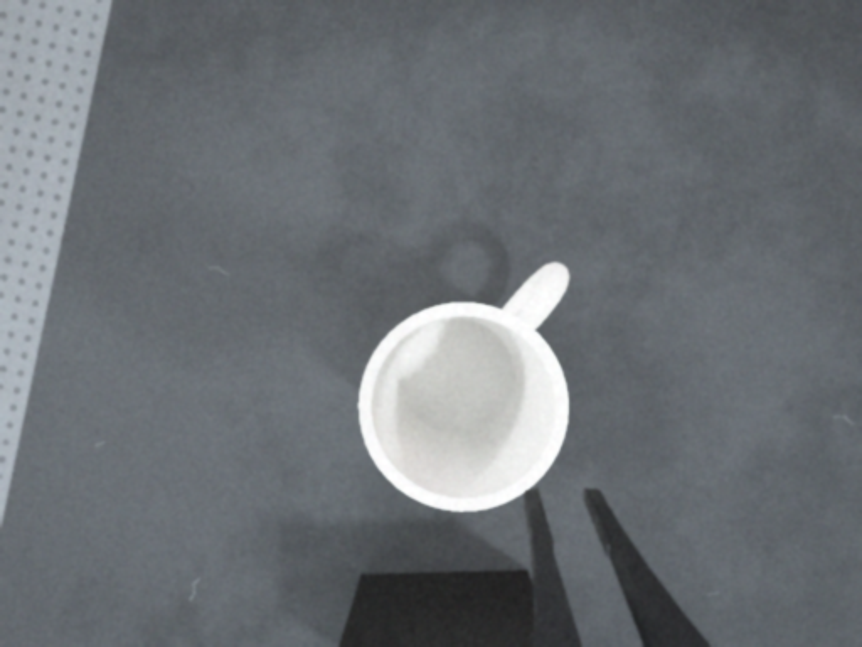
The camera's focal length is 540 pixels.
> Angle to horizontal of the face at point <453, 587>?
Roughly 90°.
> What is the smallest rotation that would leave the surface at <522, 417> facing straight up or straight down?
Roughly 87°.
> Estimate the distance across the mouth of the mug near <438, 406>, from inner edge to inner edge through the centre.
Roughly 69 mm.
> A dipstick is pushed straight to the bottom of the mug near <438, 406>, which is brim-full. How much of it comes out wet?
Roughly 88 mm.
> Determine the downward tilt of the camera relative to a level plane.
Roughly 88°.
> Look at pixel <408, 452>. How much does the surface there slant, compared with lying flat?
Roughly 88°.
